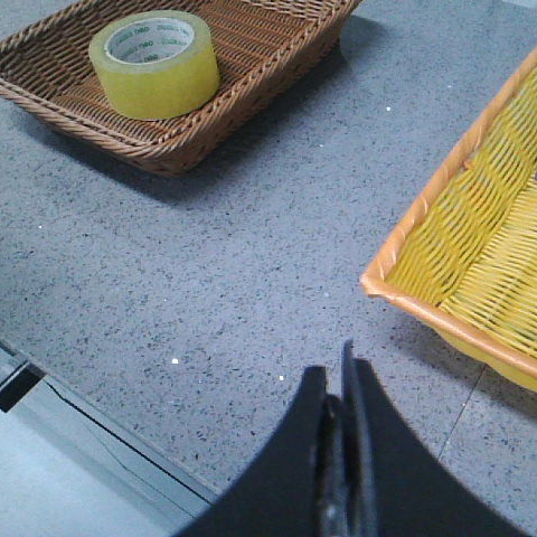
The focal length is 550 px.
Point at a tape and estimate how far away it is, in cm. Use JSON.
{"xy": [161, 45], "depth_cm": 55.3}
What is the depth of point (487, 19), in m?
0.647
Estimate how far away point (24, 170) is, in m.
0.498
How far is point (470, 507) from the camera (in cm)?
6.6
